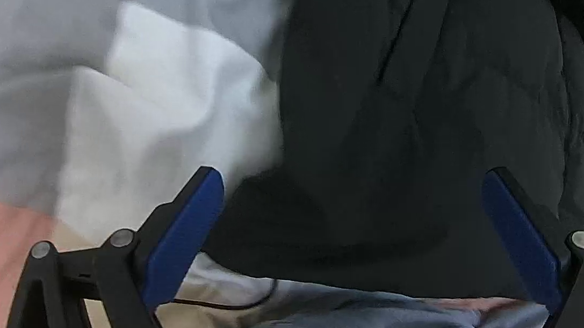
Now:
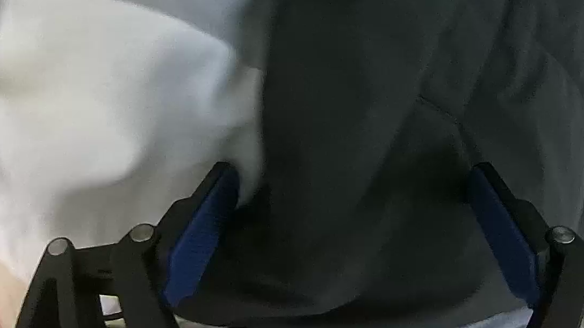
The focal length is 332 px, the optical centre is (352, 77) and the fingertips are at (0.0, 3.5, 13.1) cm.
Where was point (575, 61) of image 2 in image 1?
[513, 68]
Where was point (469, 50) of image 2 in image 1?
[414, 64]
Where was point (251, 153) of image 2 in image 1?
[273, 139]
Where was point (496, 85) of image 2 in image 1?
[437, 84]
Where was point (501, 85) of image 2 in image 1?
[441, 84]
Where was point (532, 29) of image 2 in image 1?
[463, 46]
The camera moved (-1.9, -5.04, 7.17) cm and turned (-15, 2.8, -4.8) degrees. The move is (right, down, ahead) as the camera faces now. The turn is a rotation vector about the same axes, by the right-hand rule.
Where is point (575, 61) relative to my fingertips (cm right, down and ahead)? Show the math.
Same point in image 1: (513, 68)
Lens distortion: too large to triangulate
Depth by eye ≈ 18.5 cm
Right of the camera ≈ 14.8 cm
Down from the camera ≈ -1.0 cm
Offset = (right, down, depth) - fingertips = (14.8, -1.0, 18.5) - (0.0, 3.5, 13.1) = (14.8, -4.5, 5.4) cm
Between the fingers? no
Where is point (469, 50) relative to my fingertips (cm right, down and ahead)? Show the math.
Same point in image 1: (414, 64)
Lens distortion: small
Corrected for the turn = (414, 64) rotated by (15, -2.8, 4.8) degrees = (404, -21)
Disparity in y = -21 - 50 = -71 px
Pixels from centre = -21 - 77 = -98 px
Depth = (focal length × move down - pixels from centre × move ahead) / disparity = (332 × (-5.04) - (-98) × 7.17) / (-71) = (-1673.28 - (-702.66)) / (-71) = -970.62 / (-71) = 13.7 cm
Right of the camera ≈ 5.0 cm
Down from the camera ≈ -1.2 cm
Offset = (right, down, depth) - fingertips = (5.0, -1.2, 13.7) - (0.0, 3.5, 13.1) = (5.0, -4.7, 0.6) cm
Between the fingers? no
